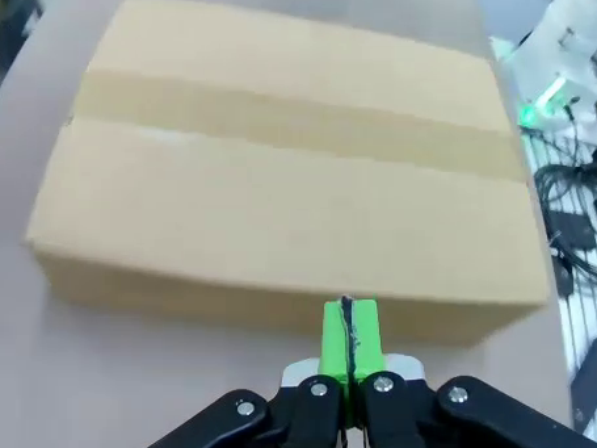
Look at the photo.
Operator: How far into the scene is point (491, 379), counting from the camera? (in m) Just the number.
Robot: 0.385
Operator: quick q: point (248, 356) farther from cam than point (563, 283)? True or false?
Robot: false
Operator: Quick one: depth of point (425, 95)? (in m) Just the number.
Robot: 0.373
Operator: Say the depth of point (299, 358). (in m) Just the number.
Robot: 0.362
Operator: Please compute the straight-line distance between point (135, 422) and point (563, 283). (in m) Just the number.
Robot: 0.585
